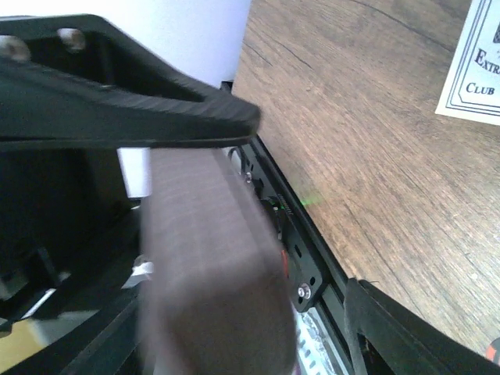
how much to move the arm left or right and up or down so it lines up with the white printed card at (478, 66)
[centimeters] 10.8 to the right / 6.3 up
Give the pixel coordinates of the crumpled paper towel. no crumpled paper towel visible
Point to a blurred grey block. (212, 258)
